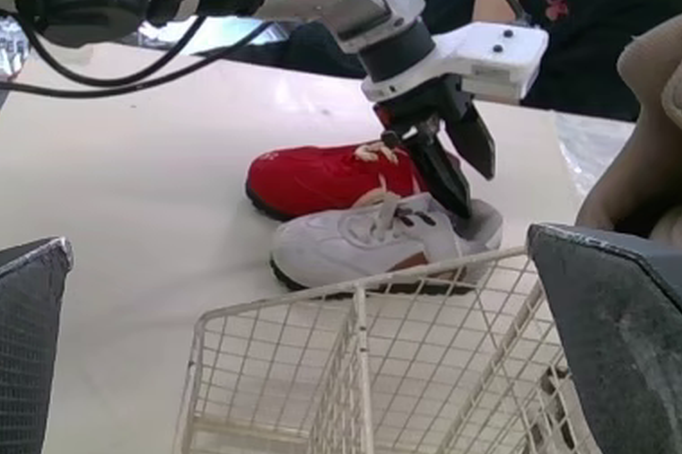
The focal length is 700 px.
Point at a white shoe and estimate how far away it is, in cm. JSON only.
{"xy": [329, 248], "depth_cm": 46.3}
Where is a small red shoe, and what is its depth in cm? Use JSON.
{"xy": [297, 182], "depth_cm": 51.6}
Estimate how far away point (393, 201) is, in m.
0.484
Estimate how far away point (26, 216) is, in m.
0.491
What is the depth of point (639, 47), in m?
0.198
